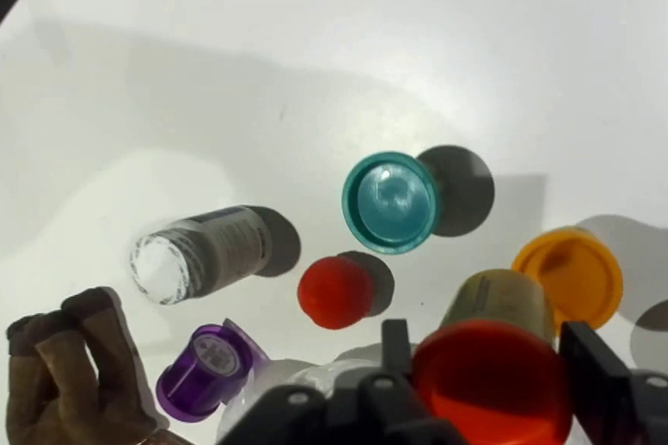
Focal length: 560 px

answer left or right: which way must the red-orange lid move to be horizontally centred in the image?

Left.

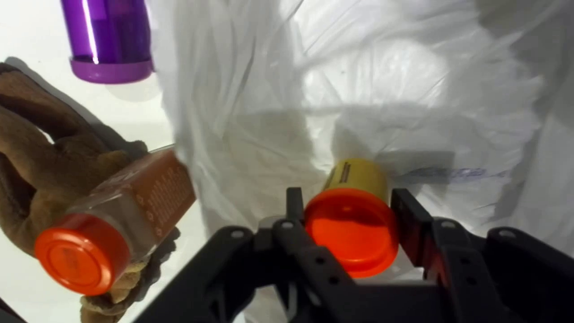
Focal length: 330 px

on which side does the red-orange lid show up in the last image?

Left.

